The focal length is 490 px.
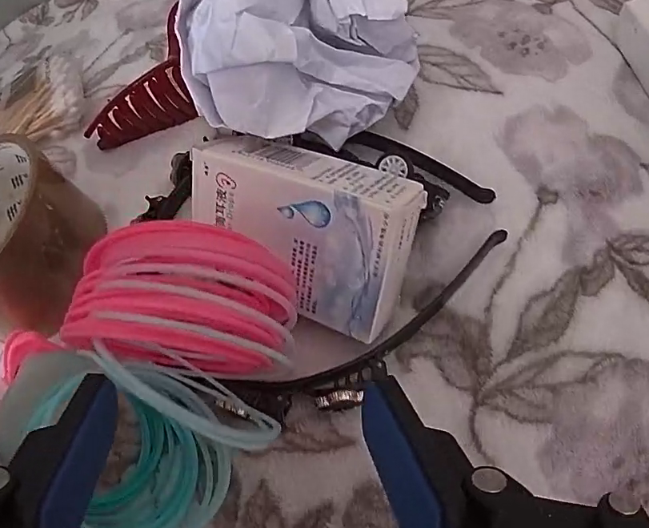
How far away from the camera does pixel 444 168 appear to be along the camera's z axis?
7.18 inches

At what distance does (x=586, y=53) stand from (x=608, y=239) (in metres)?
0.105

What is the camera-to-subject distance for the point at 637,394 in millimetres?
136

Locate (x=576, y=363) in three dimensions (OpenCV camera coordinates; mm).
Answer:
(85, 33, 146)

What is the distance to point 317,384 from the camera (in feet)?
0.508

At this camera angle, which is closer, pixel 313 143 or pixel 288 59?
pixel 288 59

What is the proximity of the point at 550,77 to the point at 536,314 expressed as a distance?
11.6 centimetres

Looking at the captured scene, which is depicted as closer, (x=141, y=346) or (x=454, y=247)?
(x=141, y=346)

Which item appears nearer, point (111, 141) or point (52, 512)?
point (52, 512)

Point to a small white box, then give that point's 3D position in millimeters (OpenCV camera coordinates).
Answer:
(306, 233), at (-5, -9, 146)

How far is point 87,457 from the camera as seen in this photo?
0.283 feet

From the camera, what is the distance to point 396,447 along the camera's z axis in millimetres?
94

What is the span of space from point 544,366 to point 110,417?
13.0cm

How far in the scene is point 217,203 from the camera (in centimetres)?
15.8

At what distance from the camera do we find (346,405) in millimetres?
153

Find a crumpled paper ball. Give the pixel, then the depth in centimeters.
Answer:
(298, 57), 14.2 centimeters

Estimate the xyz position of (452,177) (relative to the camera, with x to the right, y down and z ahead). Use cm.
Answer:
(5.0, -3.2, 18.1)

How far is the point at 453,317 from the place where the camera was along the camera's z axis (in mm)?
162

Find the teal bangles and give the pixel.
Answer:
[162,497]

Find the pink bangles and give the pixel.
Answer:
(186, 305)

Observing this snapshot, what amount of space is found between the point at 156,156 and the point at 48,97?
0.087 metres
